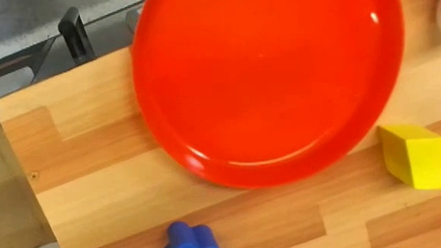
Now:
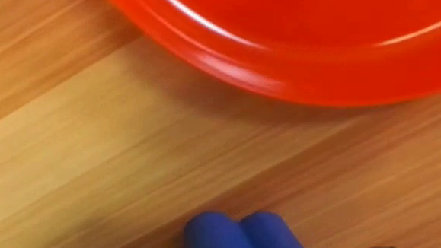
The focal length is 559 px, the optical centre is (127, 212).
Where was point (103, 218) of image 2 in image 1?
[133, 218]
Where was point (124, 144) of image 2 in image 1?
[148, 187]
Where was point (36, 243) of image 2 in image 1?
[101, 225]
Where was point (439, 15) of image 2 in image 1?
[277, 157]
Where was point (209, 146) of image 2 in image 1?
[183, 193]
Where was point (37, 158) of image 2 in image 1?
[110, 188]
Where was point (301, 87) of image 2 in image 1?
[222, 177]
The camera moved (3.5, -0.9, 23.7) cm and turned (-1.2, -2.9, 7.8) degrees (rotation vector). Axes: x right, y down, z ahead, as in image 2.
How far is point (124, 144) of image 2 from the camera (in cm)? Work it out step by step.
Match in image 1: (148, 187)
Lens distortion: small
Without the rotation = (148, 187) rotated by (1.2, 2.9, -7.8) degrees = (172, 171)
Shift in x = 172 - 124 = 48 px
Pixels from centre = 172 - 127 = 45 px
Depth = (focal length · move right - pixels from centre · move ahead) / shift = (559 · 3.5 - 45 · 23.7) / 48 = (1956.5 - 1066.5) / 48 = 890 / 48 = 18.5 cm
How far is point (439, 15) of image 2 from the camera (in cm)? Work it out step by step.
Match in image 1: (277, 157)
Lens distortion: small
Without the rotation = (277, 157) rotated by (1.2, 2.9, -7.8) degrees = (298, 122)
Shift in x = 298 - 439 = -141 px
Pixels from centre = 298 - 127 = 171 px
Depth = (focal length · move right - pixels from centre · move ahead) / shift = (559 · 3.5 - 171 · 23.7) / (-141) = (1956.5 - 4052.7) / (-141) = -2096.2 / (-141) = 14.9 cm
